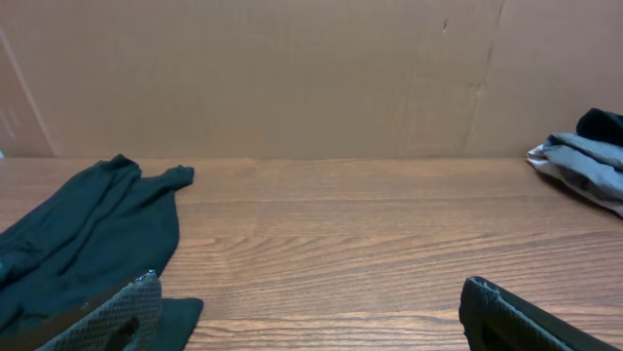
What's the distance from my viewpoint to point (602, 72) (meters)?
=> 0.606 meters
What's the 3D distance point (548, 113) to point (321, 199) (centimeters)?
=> 51.4 centimeters
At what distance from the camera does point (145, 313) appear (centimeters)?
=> 8.7 centimeters
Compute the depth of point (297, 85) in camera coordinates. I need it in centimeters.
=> 56.1 centimeters
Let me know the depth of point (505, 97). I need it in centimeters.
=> 61.2 centimeters
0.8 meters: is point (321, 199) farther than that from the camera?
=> No
